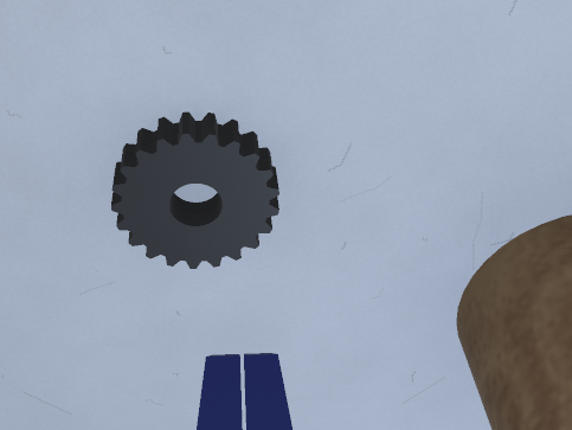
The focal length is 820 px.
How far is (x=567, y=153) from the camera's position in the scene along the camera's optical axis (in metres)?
0.192

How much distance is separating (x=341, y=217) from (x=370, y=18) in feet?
0.167

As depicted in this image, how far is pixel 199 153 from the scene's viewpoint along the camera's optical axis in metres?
0.172

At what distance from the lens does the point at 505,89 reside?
180mm

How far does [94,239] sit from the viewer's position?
0.195 meters

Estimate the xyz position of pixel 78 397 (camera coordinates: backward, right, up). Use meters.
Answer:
(-0.228, -0.058, -0.051)

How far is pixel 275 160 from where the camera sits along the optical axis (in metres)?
0.186

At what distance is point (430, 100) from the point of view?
0.590 feet

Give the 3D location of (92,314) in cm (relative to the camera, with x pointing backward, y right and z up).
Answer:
(-20.9, -4.9, -2.6)

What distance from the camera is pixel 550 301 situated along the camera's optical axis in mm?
188

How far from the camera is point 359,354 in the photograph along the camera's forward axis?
0.227m

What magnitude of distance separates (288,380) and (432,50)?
104mm
